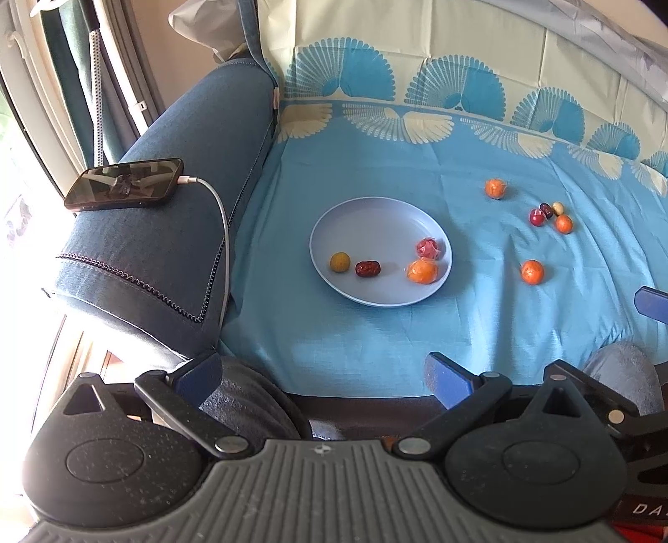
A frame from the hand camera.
**Question:** The charging phone at pixel <125, 184> vs the lone orange fruit at pixel <495, 188>, which is nearer the lens?
**Answer:** the charging phone

**Question:** Estimate the distance from the camera to the wrapped orange fruit at pixel <423, 271>. No need to be exact.
**Answer:** 15 inches

**Question:** Estimate the distance from the camera to the yellow fruit at pixel <339, 262>. No need to be exact.
**Answer:** 16 inches

**Question:** How far is pixel <123, 80> from me, looking through this camera? No need to be exact.
**Answer:** 21 inches

**Question:** What is the distance between the camera and pixel <575, 164>? No need to be exact.
**Answer:** 22 inches

**Question:** How much distance separates the camera from the red date at pixel <368, 268>? No need to be exact.
**Answer:** 15 inches

